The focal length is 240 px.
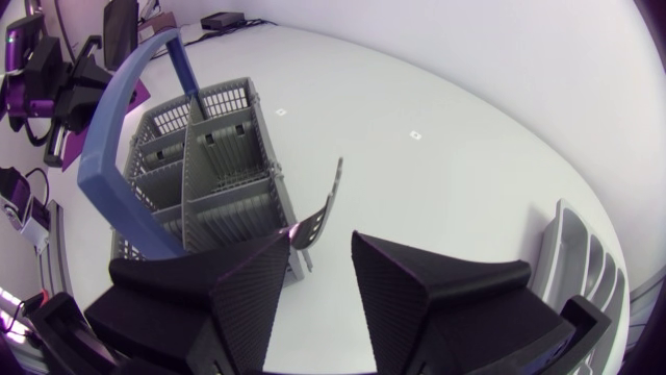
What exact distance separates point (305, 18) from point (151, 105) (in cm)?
57.1

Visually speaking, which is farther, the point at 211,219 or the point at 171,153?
the point at 171,153

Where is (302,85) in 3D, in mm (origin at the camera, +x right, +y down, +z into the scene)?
(-43, -184, 462)

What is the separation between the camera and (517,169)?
32.2 cm

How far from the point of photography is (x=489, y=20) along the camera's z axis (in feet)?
1.100

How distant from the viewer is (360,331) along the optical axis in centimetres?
19.4

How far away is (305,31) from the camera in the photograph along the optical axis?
70.9cm

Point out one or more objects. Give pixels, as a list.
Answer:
- organizer (583, 259)
- fork (310, 227)

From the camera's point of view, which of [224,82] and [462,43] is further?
[462,43]

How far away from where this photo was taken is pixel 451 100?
17.39 inches

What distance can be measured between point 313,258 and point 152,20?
2335mm

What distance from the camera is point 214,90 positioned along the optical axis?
258mm

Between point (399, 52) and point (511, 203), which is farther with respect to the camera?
point (399, 52)

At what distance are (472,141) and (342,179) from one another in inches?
10.16

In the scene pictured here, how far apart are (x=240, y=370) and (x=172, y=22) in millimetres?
2432

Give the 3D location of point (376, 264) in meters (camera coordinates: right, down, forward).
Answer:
(0.018, 0.031, 0.077)

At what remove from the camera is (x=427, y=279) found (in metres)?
0.047

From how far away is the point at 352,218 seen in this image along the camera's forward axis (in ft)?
0.907
